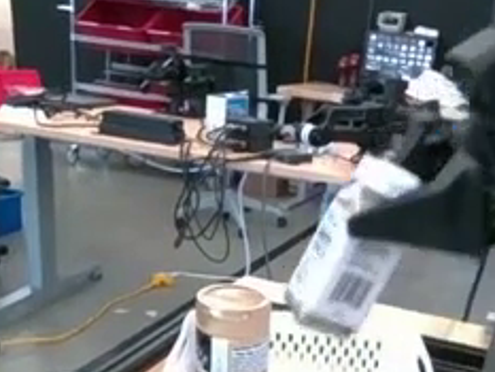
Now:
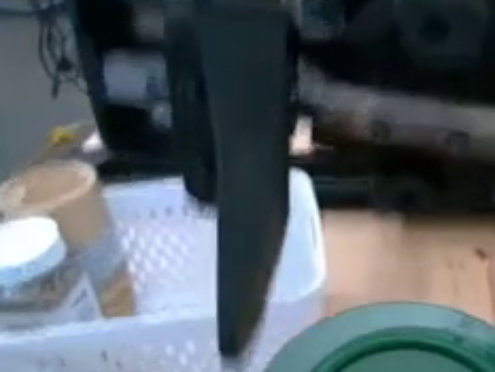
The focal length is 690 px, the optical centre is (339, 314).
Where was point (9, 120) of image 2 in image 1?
[120, 257]
